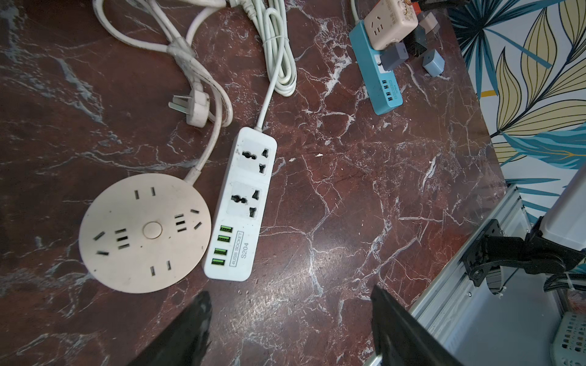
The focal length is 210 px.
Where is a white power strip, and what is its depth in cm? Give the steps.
Pixel: (229, 261)
Edges: (218, 200), (264, 209)
Size in pixels = √((264 − 218)² + (209 − 200)²) = 47 px
Real size ≈ 5.1 cm
Depth = focal length × real size / size in pixels = 210 × 5.1 / 47 = 22.8 cm
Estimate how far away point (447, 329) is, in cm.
39.7
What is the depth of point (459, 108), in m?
0.567
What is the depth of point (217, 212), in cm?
21.8
